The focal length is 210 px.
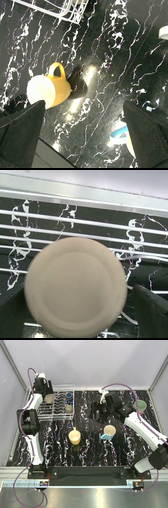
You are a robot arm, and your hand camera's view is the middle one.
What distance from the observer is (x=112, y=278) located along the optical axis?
0.119 meters

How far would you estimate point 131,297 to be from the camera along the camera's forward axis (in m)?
0.272

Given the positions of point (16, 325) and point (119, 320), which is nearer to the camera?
point (16, 325)

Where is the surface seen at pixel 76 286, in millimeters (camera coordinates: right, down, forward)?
(-5, 19, 116)

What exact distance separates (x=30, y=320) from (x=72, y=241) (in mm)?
177

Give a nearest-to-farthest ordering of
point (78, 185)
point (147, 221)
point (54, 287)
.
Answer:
point (54, 287) < point (147, 221) < point (78, 185)

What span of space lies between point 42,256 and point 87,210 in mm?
190

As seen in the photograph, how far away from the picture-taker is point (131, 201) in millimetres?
305

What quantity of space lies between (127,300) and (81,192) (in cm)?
17.2

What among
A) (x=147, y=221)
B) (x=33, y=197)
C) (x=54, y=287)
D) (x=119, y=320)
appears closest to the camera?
(x=54, y=287)

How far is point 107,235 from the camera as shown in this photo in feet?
0.951

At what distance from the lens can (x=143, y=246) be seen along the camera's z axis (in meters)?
0.288

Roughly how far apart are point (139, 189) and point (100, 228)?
7.9 cm

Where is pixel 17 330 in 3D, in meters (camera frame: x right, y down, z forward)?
(-0.042, 0.049, 0.128)

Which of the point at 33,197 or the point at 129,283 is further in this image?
the point at 129,283

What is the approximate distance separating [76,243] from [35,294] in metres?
0.038

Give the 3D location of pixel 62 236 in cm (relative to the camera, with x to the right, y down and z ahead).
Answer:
(-2.9, -2.5, 28.7)

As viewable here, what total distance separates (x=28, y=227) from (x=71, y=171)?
97mm

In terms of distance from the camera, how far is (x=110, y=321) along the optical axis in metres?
0.117

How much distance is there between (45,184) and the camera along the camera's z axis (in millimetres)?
317

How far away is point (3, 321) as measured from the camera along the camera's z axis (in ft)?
0.347

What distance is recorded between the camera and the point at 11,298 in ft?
0.382
